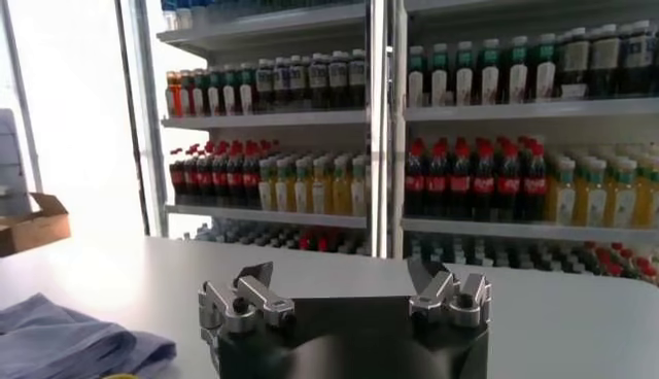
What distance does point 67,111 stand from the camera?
2.454 metres

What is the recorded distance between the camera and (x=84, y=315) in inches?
18.33

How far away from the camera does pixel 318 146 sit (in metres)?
1.548

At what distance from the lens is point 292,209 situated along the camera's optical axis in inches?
50.63

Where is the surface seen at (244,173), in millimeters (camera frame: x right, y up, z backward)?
(-341, 77, -1316)

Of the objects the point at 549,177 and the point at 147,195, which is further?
the point at 147,195

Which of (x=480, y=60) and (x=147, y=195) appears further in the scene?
(x=147, y=195)

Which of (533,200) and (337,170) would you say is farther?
(337,170)

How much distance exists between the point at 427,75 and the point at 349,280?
31.20 inches

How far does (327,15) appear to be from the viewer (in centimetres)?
113.8

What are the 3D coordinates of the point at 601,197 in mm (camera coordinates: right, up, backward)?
(756, -10, -952)

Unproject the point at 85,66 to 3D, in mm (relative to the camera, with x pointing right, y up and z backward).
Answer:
(-1683, 865, -2304)

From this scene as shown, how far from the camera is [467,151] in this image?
1.077 meters

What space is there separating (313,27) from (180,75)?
58.6 centimetres

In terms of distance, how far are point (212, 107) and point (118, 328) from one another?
3.649 feet

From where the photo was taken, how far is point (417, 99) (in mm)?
1097

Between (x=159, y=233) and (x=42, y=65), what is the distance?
1509 millimetres

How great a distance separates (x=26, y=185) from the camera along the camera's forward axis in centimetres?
275.4

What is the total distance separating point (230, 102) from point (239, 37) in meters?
0.276

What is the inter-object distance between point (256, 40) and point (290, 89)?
0.338 metres

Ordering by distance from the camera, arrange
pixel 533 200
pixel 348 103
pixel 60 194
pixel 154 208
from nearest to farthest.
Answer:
pixel 533 200 → pixel 348 103 → pixel 154 208 → pixel 60 194

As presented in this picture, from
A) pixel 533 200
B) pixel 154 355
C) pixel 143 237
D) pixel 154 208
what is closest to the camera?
pixel 154 355

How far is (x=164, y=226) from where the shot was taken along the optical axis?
7.469 ft
